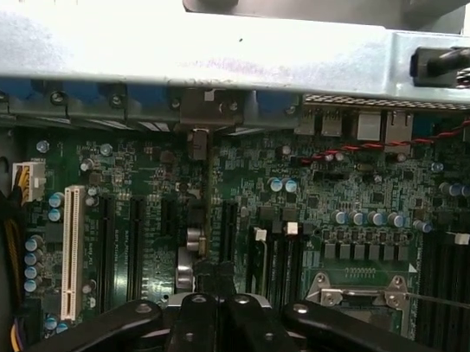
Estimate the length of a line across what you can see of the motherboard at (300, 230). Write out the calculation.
Physical span: about 30.0 cm
Edge pixels: (27, 230), (461, 230)
Span in pixels = 461 - 27 = 434 px
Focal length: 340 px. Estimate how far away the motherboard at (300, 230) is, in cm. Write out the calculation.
Depth = focal length * physical span / span in pixels = 340 * 30.0 / 434 = 23.5 cm
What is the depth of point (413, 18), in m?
0.246
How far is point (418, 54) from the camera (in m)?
0.080
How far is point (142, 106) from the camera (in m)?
0.118
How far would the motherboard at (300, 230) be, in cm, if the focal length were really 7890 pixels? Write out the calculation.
Depth = focal length * physical span / span in pixels = 7890 * 30.0 / 434 = 545.4 cm
